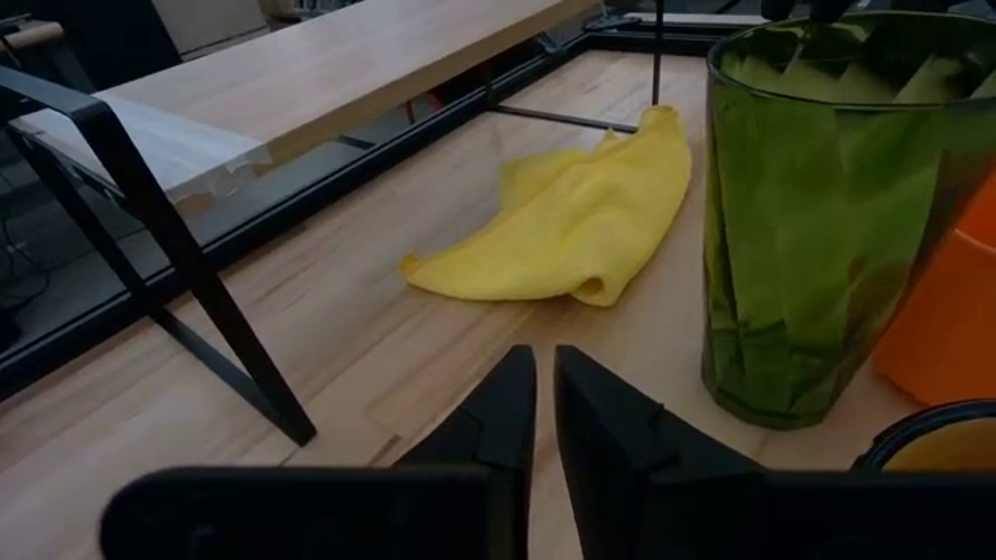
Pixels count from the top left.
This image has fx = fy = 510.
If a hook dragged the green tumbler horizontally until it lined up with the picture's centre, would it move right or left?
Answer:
left
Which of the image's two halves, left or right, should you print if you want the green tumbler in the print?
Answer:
right
